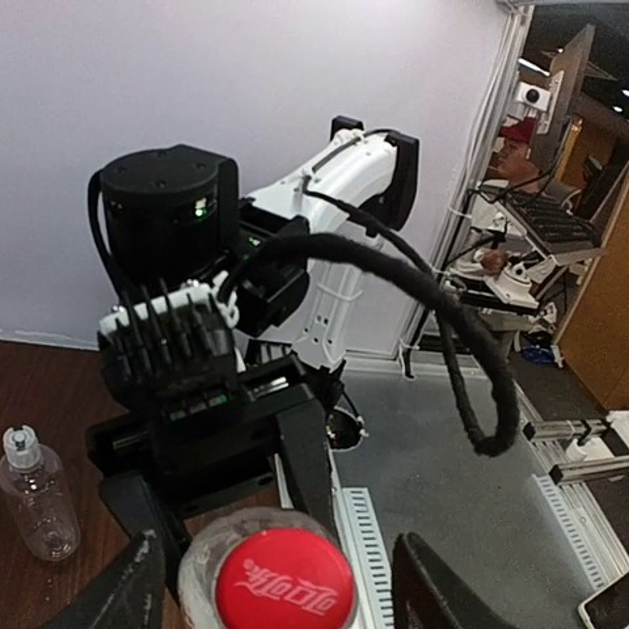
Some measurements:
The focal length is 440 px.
If you extend the line from the red cap at column 283, row 577 through the wider bottle at column 30, row 472 beyond the wider bottle at column 30, row 472, does it keep heading right or left horizontally?

left

From the camera's point of view, which way should the gripper move to reach the white cap at column 21, row 446, right or left?

left

Is it wrong to say the wider bottle at column 30, row 472 isn't to the right of the red cap at column 283, row 577?

no

Would the red cap at column 283, row 577 need a longer hook than the white cap at column 21, row 446 to pull it in to the camera?

no

If I flick the white cap at column 21, row 446 sideways toward whichever left-or-right border of the image is farthest, does it go left or right?

right

